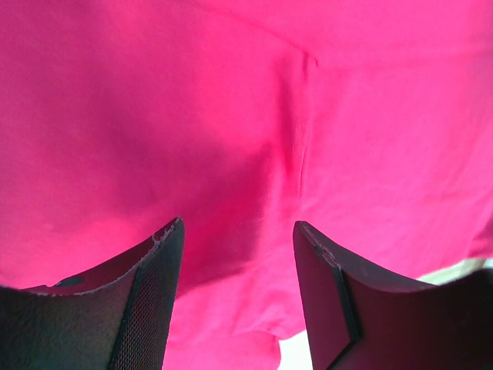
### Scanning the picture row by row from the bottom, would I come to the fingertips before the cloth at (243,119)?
Yep

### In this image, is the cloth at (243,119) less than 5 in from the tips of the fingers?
Yep

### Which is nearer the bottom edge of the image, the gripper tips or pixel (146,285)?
Pixel (146,285)

